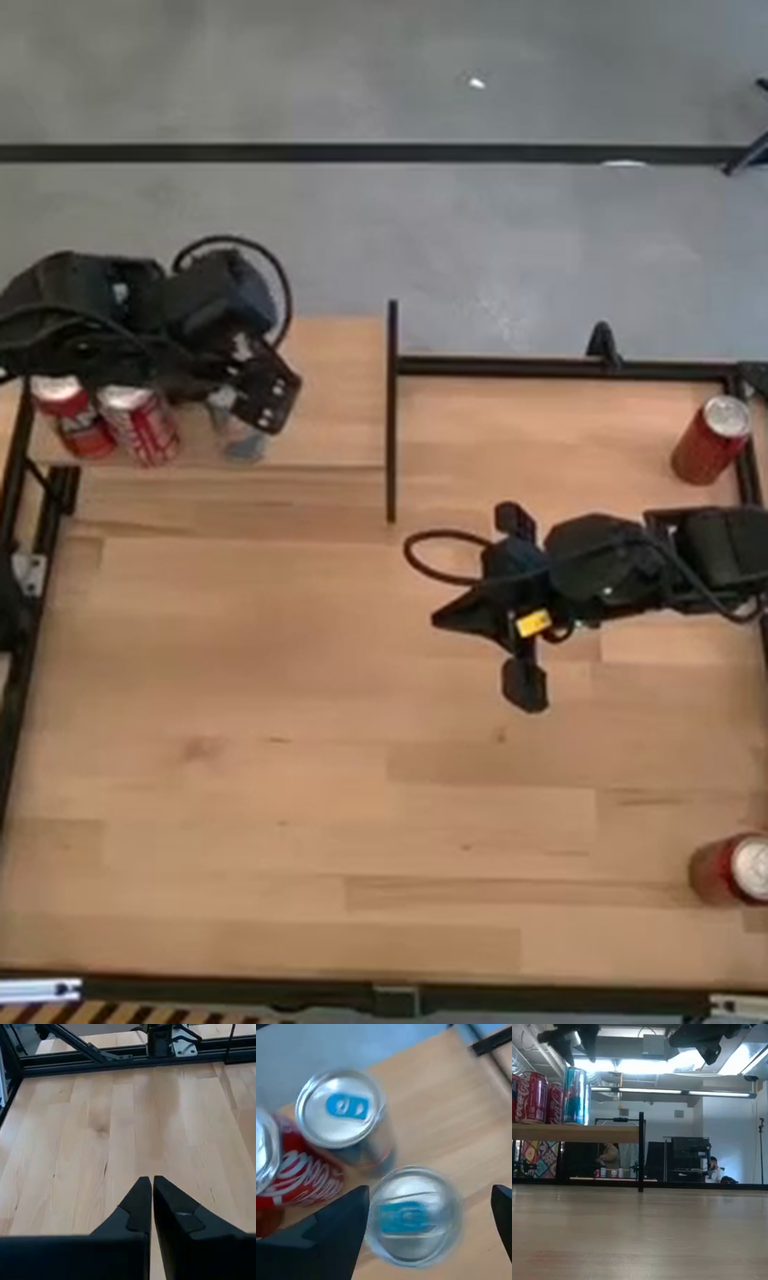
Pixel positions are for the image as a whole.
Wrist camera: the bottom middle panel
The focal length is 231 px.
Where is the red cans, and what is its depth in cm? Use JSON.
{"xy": [256, 1167], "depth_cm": 13.2}
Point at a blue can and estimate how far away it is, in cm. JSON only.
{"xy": [408, 1212], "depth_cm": 12.2}
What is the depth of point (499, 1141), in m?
0.266
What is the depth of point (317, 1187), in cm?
18.7
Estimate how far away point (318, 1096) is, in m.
0.137
